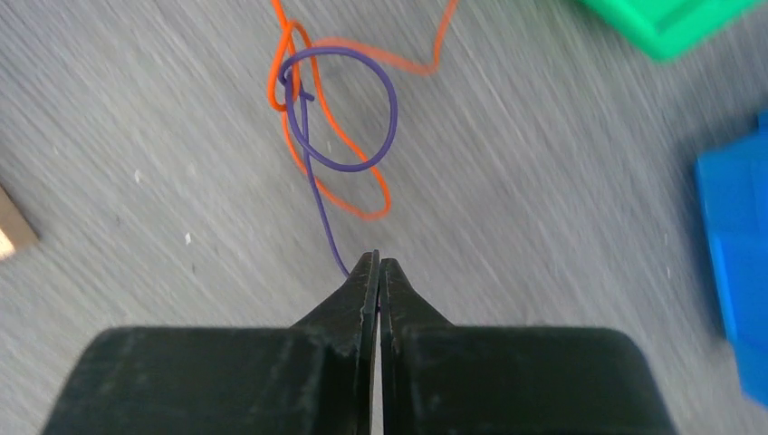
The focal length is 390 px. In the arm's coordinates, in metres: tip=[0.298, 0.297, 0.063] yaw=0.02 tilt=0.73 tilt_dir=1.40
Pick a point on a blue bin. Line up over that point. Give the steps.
Blue bin: at (732, 168)
Spot straight below the gripper: (363, 236)
Gap right in the picture: about 0.164 m
Gap up in the picture: about 0.037 m
Picture right, in the arm's axes = (cos(yaw), sin(yaw)) = (cos(0.02), sin(0.02)) = (1.000, 0.020)
Picture up, in the arm's axes = (-sin(yaw), cos(yaw)) = (-0.020, 1.000)
Move = gap right * picture right + gap up * picture up = 0.164 * (1.000, 0.020) + 0.037 * (-0.020, 1.000) = (0.163, 0.040) m
Goal = tip + move = (0.298, 0.297) + (0.163, 0.040) = (0.461, 0.337) m
Distance to move = sqrt(0.163^2 + 0.040^2) = 0.168 m
Lined up before moving (within 0.02 m)? 0.168 >= 0.02, so no
